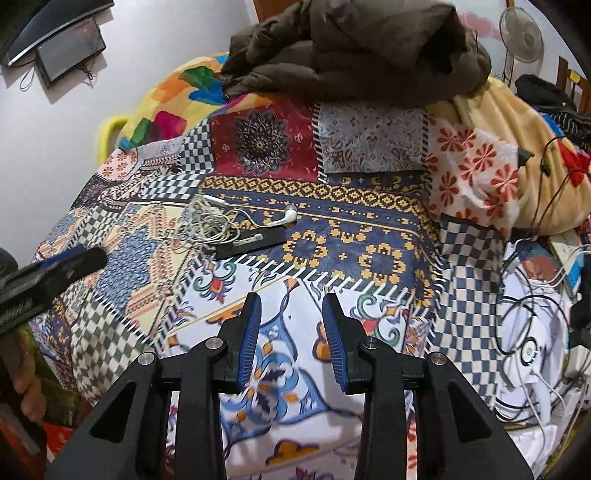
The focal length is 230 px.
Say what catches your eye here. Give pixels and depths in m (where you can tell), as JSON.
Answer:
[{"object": "brown quilted jacket", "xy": [351, 48]}, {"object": "fan", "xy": [521, 33]}, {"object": "patchwork bedspread", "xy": [369, 229], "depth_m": 0.208}]

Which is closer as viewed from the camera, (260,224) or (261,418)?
(261,418)

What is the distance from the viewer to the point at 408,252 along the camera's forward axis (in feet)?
0.61

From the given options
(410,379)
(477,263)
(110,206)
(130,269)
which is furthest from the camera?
(110,206)

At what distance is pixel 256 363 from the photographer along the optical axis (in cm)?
16.1

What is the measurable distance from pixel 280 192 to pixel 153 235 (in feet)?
0.59

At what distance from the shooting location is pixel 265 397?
0.473 ft

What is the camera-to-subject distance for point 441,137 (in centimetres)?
21.8

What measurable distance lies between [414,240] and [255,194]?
18.3 centimetres

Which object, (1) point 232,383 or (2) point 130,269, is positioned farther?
(2) point 130,269

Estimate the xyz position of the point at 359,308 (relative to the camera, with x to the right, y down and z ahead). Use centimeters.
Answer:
(5.6, 5.1, 17.0)

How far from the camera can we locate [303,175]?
329mm

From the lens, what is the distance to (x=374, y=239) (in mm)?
200

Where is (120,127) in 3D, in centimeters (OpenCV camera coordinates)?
(-98.0, -68.3, 92.9)

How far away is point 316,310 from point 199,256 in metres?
0.14

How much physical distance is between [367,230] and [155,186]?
1.148ft

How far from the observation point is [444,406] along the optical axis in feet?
0.14

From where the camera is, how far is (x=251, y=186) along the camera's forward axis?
0.903 feet
